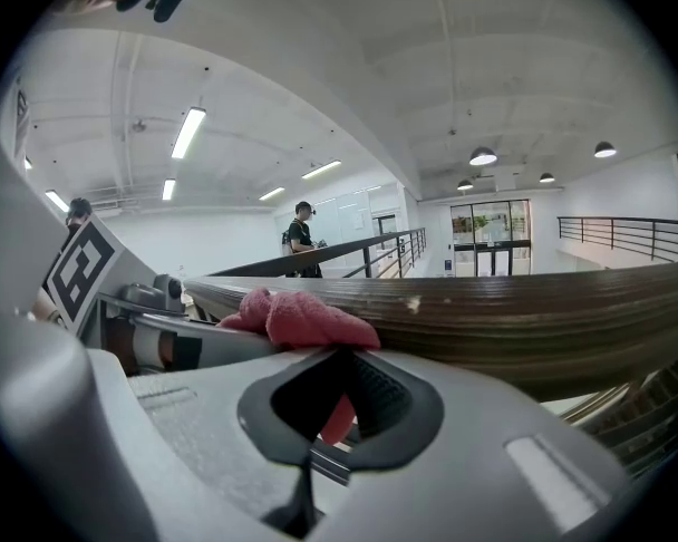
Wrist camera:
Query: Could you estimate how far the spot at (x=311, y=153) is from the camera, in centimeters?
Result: Roughly 410.5 centimeters.
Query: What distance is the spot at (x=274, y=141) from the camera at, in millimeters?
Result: Roughly 3248 millimeters.
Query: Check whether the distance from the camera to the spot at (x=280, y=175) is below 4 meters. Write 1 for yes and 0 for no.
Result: 0
